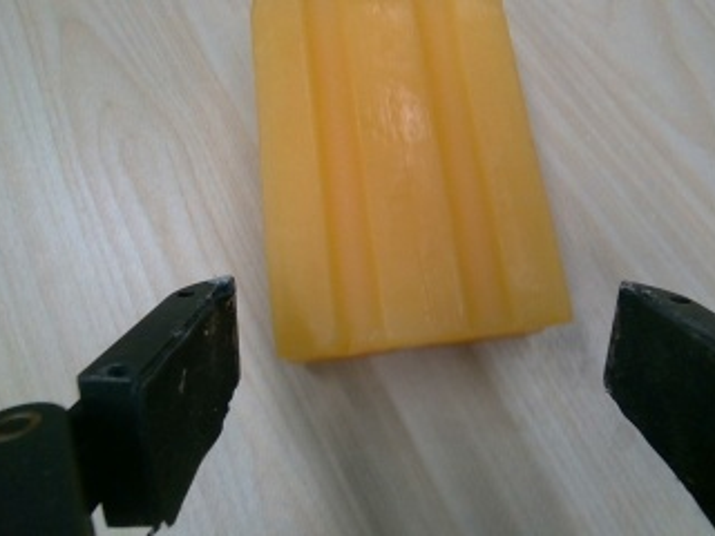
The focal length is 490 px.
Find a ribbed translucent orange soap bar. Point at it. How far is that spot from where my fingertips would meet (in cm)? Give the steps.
Where the fingertips would meet: pixel (413, 296), depth: about 11.2 cm
Ribbed translucent orange soap bar: pixel (412, 257), depth: about 12.0 cm
Forward = object depth - fingertip depth = 12.0 - 11.2 = 0.8 cm
Right of the fingertips: about 0.0 cm
Down from the fingertips: about -0.9 cm
Straight-line distance = sqrt(forward^2 + right^2 + down^2) = sqrt(0.8^2 + 0.0^2 + (-0.9)^2) = 1.2 cm
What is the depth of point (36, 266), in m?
0.148
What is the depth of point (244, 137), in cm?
15.8
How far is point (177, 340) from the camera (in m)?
0.071
